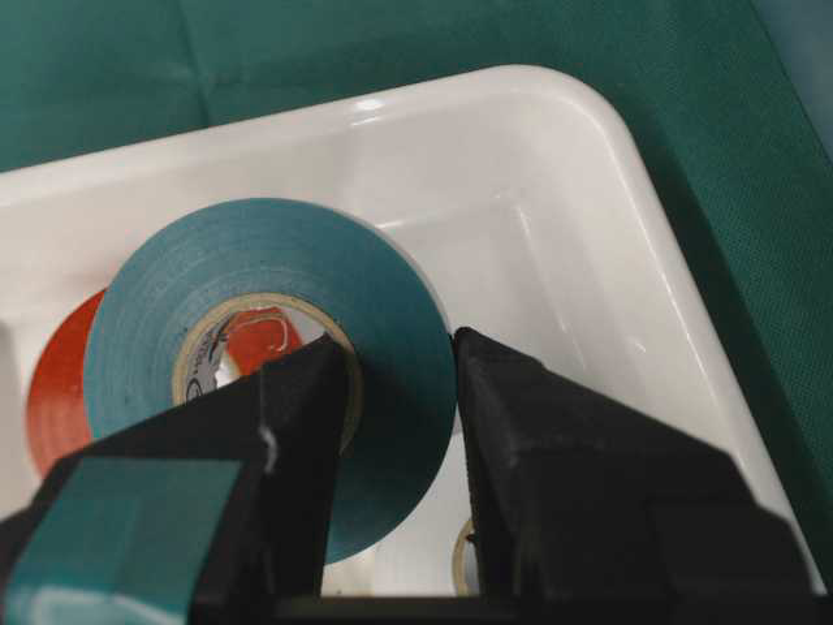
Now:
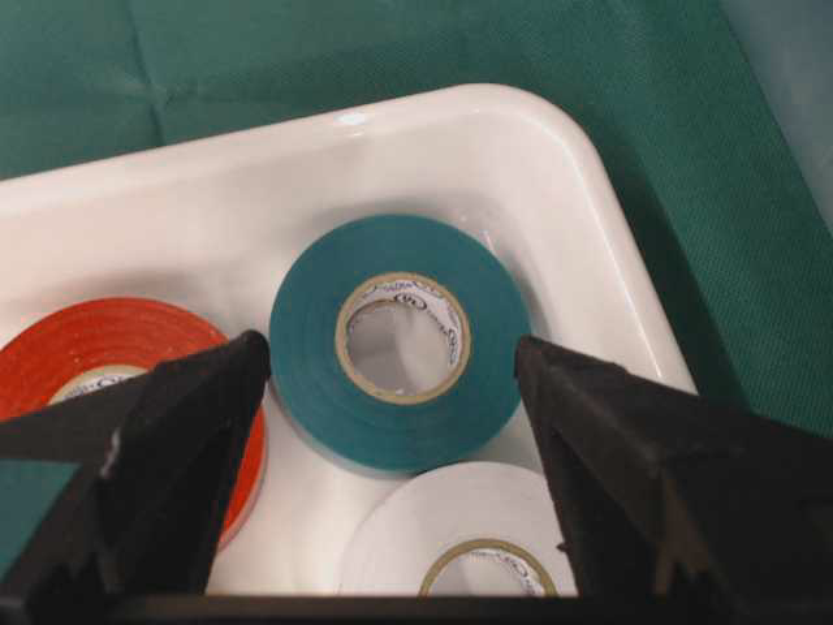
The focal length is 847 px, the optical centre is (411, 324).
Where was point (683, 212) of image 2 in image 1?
[710, 190]
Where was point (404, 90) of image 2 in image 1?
[439, 74]
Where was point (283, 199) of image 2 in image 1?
[324, 177]
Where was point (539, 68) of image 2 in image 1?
[569, 52]
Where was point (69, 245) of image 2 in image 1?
[125, 220]
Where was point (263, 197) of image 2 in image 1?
[306, 175]
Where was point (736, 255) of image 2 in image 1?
[761, 231]
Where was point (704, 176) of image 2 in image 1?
[731, 155]
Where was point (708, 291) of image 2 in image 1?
[734, 265]
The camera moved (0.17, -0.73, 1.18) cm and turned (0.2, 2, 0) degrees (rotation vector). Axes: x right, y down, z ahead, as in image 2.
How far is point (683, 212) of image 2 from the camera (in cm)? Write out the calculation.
Match in image 1: (710, 190)
Lens distortion: small
Corrected for the turn = (710, 190) rotated by (-0.2, -2, 0) degrees = (677, 195)
Parallax in y = 195 − 212 = -17 px
Pixels from centre = 195 − 324 = -129 px
Depth = (focal length × move down − pixels from centre × move ahead) ÷ parallax = (847 × (-0.73) − (-129) × 1.18) ÷ (-17) = (-618.31 − (-152.22)) ÷ (-17) = -466.09 ÷ (-17) = 27.4 cm
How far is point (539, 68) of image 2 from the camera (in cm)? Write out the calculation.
Match in image 1: (569, 52)
Lens distortion: small
Corrected for the turn = (569, 52) rotated by (-0.2, -2, 0) degrees = (538, 57)
Parallax in y = 57 − 68 = -11 px
Pixels from centre = 57 − 324 = -267 px
Depth = (focal length × move down − pixels from centre × move ahead) ÷ parallax = (847 × (-0.73) − (-267) × 1.18) ÷ (-11) = (-618.31 − (-315.06)) ÷ (-11) = -303.25 ÷ (-11) = 27.6 cm
